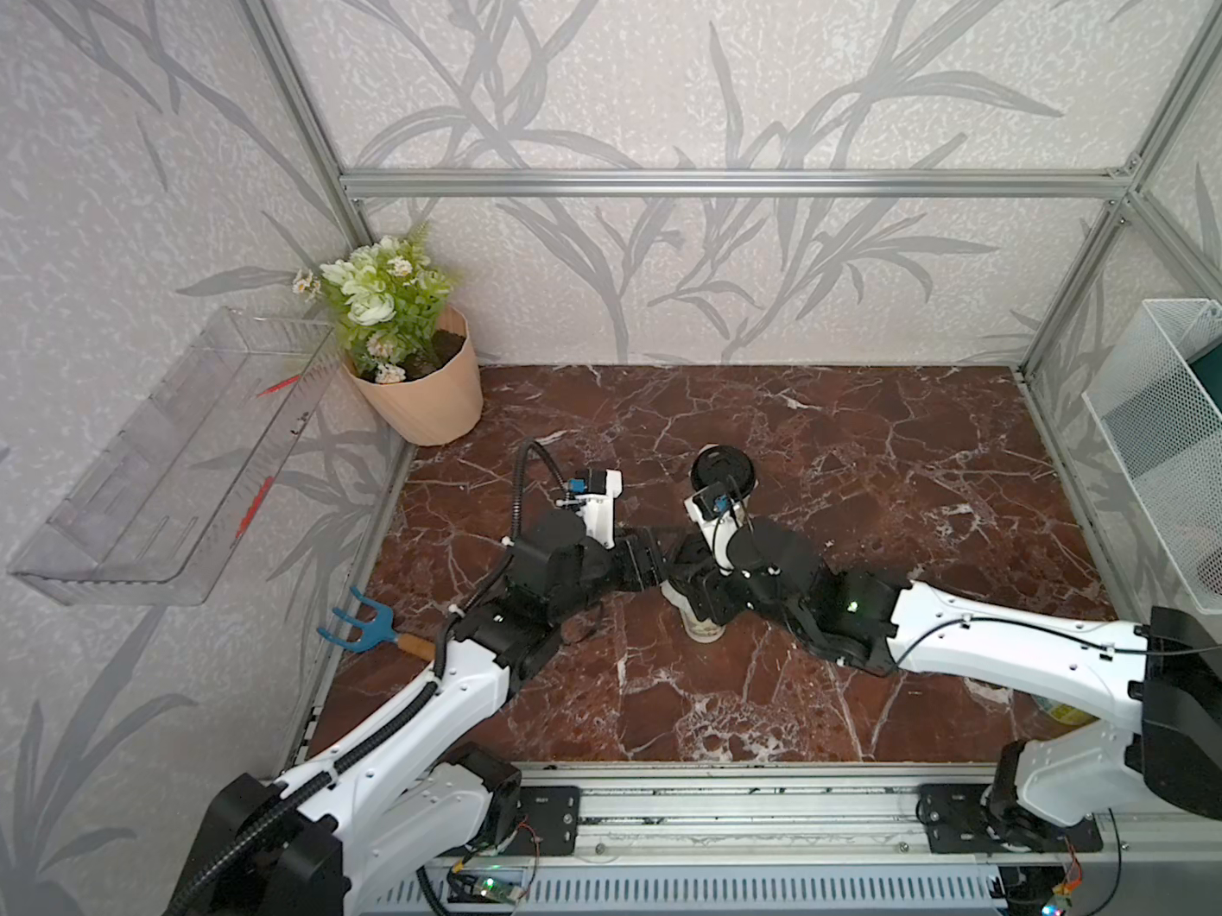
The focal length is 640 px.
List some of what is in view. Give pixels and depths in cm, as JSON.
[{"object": "blue plastic fork clip", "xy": [378, 631], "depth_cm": 90.2}, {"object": "potted white flower plant", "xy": [413, 351], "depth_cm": 105.7}]
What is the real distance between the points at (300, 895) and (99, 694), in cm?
39.9
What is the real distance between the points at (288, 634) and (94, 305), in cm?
49.0
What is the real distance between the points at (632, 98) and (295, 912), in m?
0.917
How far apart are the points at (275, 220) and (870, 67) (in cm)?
83.0
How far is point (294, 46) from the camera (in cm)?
82.6
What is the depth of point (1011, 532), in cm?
100.8
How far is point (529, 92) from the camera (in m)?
0.880
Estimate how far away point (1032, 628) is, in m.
0.488
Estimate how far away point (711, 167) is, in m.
0.966
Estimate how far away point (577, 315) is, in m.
1.182
